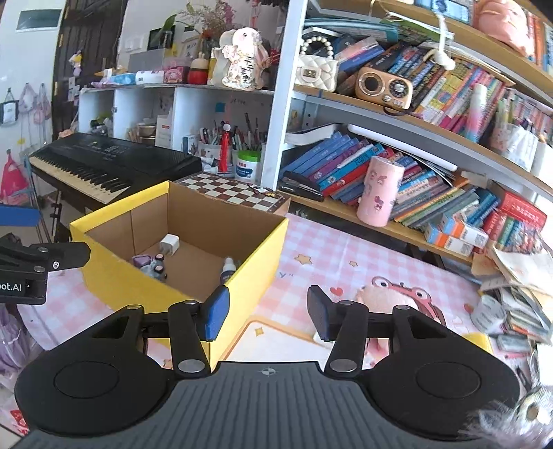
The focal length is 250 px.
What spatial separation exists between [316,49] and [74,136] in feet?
3.840

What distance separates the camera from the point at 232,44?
1.702 feet

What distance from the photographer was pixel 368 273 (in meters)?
0.493

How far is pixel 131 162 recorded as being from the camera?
28.71 inches

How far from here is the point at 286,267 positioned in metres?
0.475

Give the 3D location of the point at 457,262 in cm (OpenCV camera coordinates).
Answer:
(53.3, 9.3, 57.3)

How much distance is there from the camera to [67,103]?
143.2 cm

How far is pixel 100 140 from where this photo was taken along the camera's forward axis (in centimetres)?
89.7

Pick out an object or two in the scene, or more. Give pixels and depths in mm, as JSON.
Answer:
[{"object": "plush toy", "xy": [397, 297], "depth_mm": 325}]

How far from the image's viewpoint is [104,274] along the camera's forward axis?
0.880 feet

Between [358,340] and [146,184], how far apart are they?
2.245 ft

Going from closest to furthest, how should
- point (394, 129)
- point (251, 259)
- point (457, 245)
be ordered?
point (251, 259) → point (457, 245) → point (394, 129)

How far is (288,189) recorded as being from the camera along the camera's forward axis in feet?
2.314

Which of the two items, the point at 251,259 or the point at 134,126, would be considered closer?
the point at 251,259

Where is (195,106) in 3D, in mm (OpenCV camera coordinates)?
(-268, -464, 870)

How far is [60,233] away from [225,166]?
1044 millimetres

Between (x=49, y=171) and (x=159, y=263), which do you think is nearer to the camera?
(x=159, y=263)

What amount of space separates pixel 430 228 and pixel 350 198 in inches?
9.41
